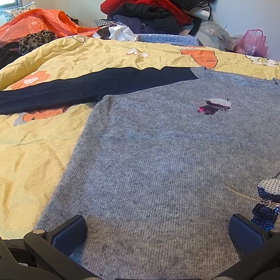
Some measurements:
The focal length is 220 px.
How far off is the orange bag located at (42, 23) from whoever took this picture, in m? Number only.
0.755
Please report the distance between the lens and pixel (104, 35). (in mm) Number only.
765
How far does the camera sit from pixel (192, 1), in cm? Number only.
153.1
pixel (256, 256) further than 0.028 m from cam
Yes.
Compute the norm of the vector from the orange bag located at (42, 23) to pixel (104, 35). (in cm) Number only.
28.0
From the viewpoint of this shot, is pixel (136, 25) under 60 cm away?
No.
